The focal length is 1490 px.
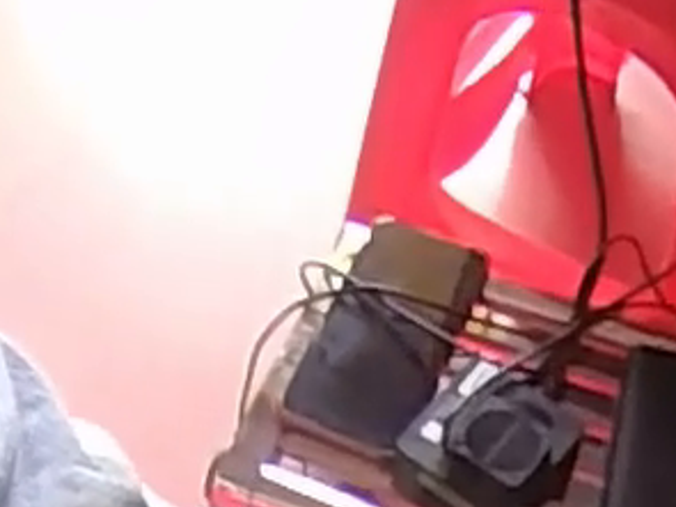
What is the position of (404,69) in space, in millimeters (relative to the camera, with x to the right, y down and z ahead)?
(48, -134, 1107)

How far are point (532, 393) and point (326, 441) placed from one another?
11.8 centimetres

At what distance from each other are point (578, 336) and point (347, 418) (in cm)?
15.0

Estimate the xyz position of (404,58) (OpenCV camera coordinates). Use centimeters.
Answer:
(4.7, -14.1, 109.5)

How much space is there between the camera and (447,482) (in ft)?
2.613

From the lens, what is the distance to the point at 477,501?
789 millimetres

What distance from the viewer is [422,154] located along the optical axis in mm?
1165

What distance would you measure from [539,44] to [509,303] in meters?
0.574

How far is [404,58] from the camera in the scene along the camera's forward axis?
1095 millimetres

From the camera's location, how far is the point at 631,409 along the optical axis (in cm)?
84.7

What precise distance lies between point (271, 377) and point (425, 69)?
0.317m

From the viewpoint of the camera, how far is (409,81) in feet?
3.656

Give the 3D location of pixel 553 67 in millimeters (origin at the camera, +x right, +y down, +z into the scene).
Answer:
(210, -183, 1508)

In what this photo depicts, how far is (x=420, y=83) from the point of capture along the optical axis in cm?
111.3

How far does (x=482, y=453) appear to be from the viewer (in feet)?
2.599

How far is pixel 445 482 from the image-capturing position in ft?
2.621

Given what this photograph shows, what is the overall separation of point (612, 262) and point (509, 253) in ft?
0.396
